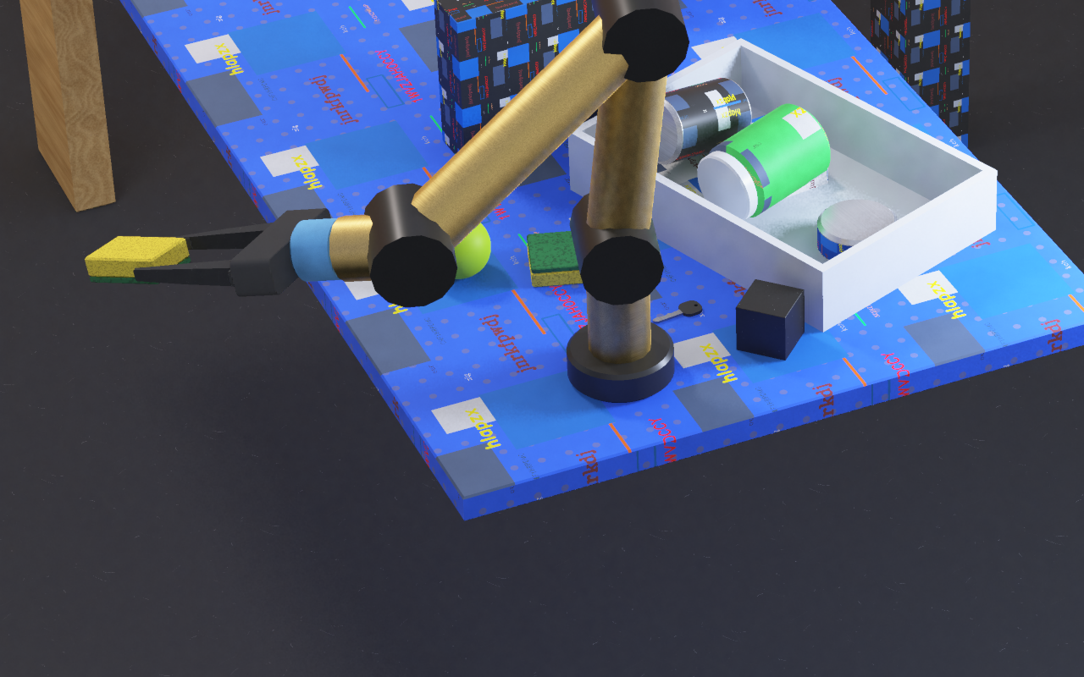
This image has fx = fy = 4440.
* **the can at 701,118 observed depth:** 15.4 feet.
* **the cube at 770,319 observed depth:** 14.7 feet.
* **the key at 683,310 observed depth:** 15.0 feet.
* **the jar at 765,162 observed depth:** 15.2 feet.
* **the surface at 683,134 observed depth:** 15.4 feet.
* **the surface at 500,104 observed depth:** 15.7 feet.
